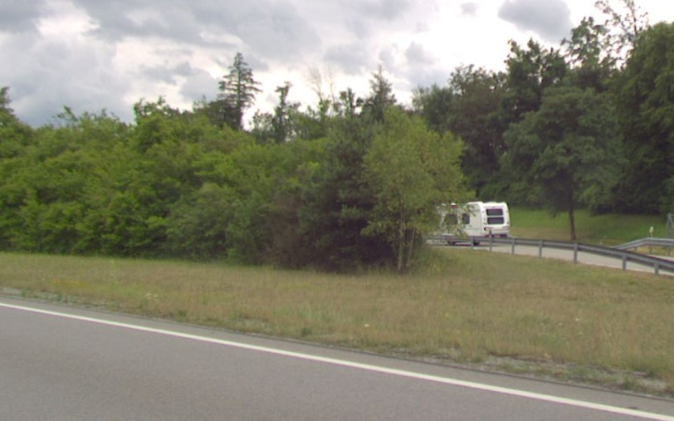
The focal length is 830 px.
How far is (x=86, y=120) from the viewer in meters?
46.0

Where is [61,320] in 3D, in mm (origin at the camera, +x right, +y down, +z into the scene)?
(-3770, 1473, 12098)

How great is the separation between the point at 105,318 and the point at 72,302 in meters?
2.08

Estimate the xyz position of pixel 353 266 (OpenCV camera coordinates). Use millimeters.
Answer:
(568, 1717, 26174)

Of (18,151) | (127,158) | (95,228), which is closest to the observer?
(95,228)

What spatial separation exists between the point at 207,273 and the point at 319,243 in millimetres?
3824

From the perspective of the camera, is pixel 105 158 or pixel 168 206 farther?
pixel 105 158

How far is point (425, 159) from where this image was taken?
2599cm

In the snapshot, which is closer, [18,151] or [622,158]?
[18,151]

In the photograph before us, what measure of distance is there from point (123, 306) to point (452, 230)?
13.5m

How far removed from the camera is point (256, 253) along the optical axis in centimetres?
2893

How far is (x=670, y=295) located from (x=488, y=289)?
4.95 metres

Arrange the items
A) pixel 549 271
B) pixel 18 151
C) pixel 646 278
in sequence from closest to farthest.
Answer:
pixel 646 278 → pixel 549 271 → pixel 18 151

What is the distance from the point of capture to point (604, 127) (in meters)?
51.6

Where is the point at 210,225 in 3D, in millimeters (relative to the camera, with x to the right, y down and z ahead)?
(-4599, 544, 31694)

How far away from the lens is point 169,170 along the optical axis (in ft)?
114

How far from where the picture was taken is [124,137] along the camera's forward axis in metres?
45.3

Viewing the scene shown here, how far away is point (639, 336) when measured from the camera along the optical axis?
1113 centimetres

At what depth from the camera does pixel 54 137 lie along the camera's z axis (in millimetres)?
52868

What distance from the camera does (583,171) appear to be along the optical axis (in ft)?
167

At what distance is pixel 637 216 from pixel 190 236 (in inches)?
1484

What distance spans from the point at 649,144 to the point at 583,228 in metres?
7.97

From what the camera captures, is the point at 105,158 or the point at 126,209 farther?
the point at 105,158
